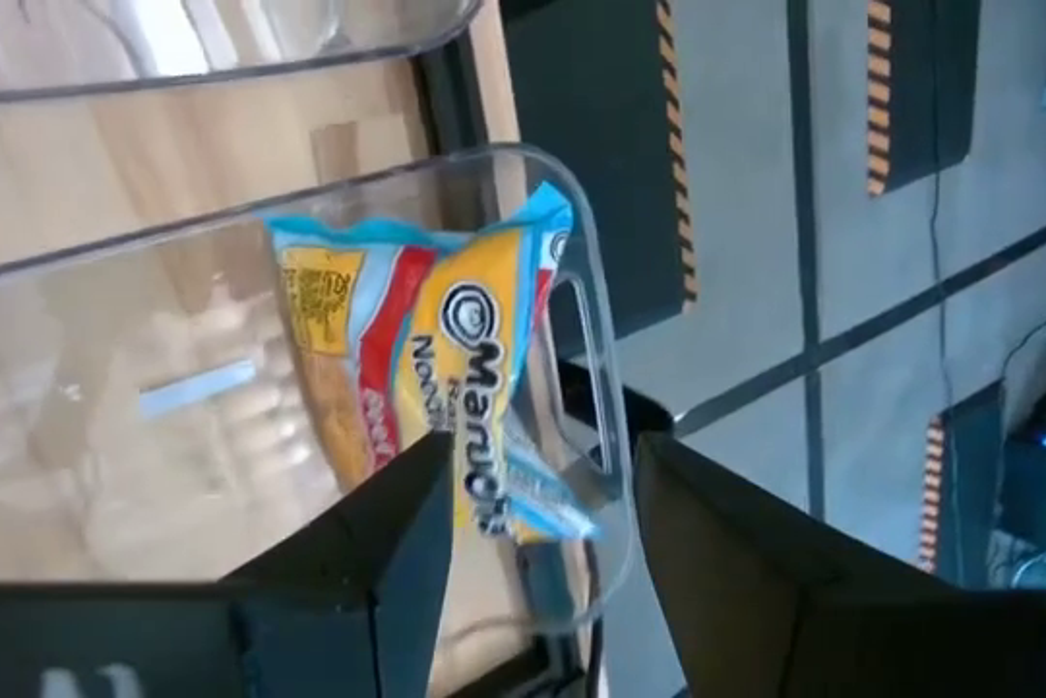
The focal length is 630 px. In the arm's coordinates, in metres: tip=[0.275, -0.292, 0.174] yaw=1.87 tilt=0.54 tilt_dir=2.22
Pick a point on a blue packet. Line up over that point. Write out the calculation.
Blue packet: pixel (425, 369)
Going straight down, the gripper lands at: (329, 345)
Offset right in the image: about 0.021 m
Offset up in the image: about -0.004 m
Image right, in the arm's axes = (cos(yaw), sin(yaw)) = (cos(1.87), sin(1.87)) = (-0.295, 0.956)
Image up, in the arm's axes = (-sin(yaw), cos(yaw)) = (-0.956, -0.295)
Move = offset right * image right + offset up * image up = 0.021 * (-0.295, 0.956) + (-0.004) * (-0.956, -0.295) = (-0.002, 0.021) m
New position = tip + move = (0.275, -0.292) + (-0.002, 0.021) = (0.273, -0.271) m
Length of the move = sqrt((-0.002)^2 + 0.021^2) = 0.021 m
Already lined up (within 0.02 m)? 0.021 >= 0.02, so no
